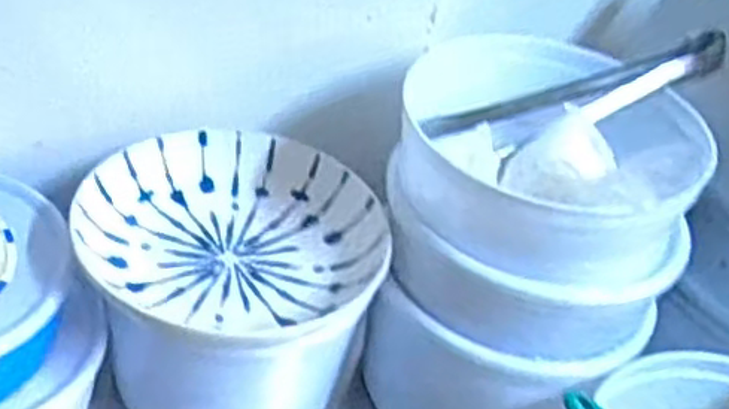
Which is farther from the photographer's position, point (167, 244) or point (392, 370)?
point (392, 370)

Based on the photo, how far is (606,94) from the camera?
26.52 inches

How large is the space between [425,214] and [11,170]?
32.5 cm

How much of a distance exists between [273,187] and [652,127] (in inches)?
10.98

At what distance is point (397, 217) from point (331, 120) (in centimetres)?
10.5

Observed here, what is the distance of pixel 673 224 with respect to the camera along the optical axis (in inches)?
24.68

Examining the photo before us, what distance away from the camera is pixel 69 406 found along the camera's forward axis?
63.6 centimetres

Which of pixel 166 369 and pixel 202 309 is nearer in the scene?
pixel 202 309

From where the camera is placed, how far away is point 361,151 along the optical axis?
2.274 feet

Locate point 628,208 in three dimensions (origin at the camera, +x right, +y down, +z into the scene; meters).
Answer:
(0.153, 0.001, 0.556)

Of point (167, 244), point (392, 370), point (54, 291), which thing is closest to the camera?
point (54, 291)

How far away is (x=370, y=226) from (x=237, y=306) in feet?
0.390

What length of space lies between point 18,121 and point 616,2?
0.541 m

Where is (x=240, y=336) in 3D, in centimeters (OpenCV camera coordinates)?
(-8.3, 8.8, 59.7)

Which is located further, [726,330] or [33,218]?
[726,330]

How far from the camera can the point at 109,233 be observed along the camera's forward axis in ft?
2.079

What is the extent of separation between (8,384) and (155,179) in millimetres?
188

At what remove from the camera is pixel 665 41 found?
0.759 meters

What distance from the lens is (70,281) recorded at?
23.97 inches

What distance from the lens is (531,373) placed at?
0.642 metres

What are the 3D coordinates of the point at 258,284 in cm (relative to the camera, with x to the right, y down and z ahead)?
(-7.6, 5.7, 63.4)

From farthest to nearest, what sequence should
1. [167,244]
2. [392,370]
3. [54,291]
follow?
[392,370] → [167,244] → [54,291]

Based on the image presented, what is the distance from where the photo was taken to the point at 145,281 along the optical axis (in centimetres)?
61.5
